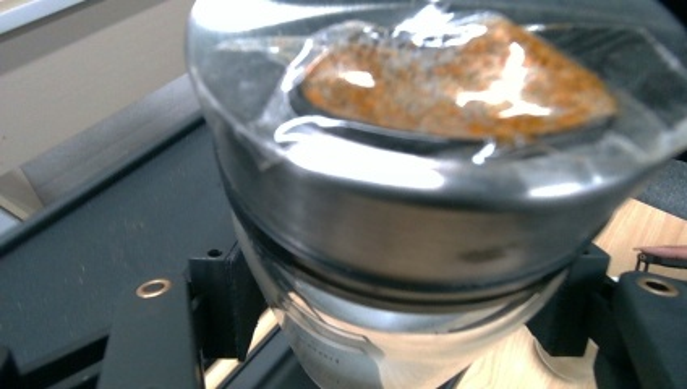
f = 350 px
Could you tell me how far apart the spot at (140, 39) and the spot at (640, 219) really are?
Answer: Measured in 3D, the distance from the spot at (140, 39) to the spot at (640, 219) is 144 cm.
Could you tell me how far apart the spot at (64, 51) and the spot at (70, 117) really are?
Answer: Measured in 3D, the distance from the spot at (64, 51) to the spot at (70, 117) is 24 cm.
Could you tell me how far apart the spot at (62, 179) and the spot at (36, 146) really are?
Answer: Measured in 3D, the distance from the spot at (62, 179) to the spot at (36, 146) is 34 cm.
Work out how much farther the spot at (62, 179) lies from the camera than the spot at (64, 51) does.
Answer: With the spot at (64, 51) set to zero depth, the spot at (62, 179) sits at 42 cm.
ok so the spot at (640, 219) and the spot at (36, 146), which one is further away from the camera in this shot
Answer: Between the spot at (640, 219) and the spot at (36, 146), the more distant from the lens is the spot at (36, 146).
Verify: the spot at (89, 145) has smaller depth from the camera than the spot at (140, 39).
Answer: no
What's the camera's distance to the spot at (70, 117)?
Answer: The spot at (70, 117) lies at roughly 124 cm from the camera.
